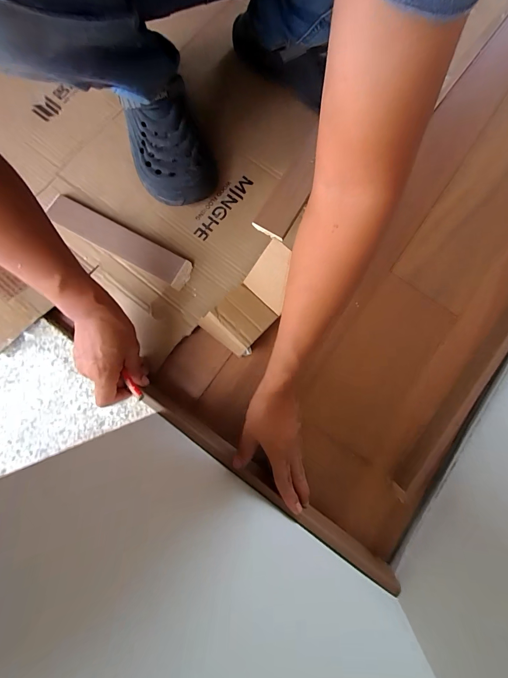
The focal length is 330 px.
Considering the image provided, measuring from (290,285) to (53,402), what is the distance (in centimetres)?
39.7

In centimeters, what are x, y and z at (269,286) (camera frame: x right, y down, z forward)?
(2.5, -8.5, 49.4)

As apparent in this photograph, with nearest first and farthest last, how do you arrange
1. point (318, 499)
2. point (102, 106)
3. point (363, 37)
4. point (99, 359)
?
point (363, 37) → point (99, 359) → point (318, 499) → point (102, 106)

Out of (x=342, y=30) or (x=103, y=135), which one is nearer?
(x=342, y=30)

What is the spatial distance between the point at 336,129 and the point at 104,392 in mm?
401

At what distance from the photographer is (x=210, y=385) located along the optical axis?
0.53 m

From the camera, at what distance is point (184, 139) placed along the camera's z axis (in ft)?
1.58

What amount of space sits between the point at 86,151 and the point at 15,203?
27.5cm

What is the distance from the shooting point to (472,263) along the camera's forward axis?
52.5 cm

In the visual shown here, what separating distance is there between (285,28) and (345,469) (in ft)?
2.12

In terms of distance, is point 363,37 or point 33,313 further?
point 33,313

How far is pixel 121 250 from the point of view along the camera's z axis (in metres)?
0.52

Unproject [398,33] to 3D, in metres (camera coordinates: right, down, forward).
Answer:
(0.087, -0.186, 0.168)

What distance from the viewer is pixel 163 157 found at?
494 mm

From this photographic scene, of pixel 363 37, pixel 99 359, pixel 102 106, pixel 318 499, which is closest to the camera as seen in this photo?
pixel 363 37

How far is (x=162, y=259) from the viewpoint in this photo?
52.5 centimetres

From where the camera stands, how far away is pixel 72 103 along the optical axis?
56.2cm

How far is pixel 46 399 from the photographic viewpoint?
1.718 feet

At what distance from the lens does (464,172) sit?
20.87 inches

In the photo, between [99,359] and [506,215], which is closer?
[99,359]

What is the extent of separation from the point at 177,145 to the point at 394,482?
60.4cm

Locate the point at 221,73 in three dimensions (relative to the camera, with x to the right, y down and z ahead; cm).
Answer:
(-6.0, -49.7, 55.5)

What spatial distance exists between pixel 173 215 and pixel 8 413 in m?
0.38
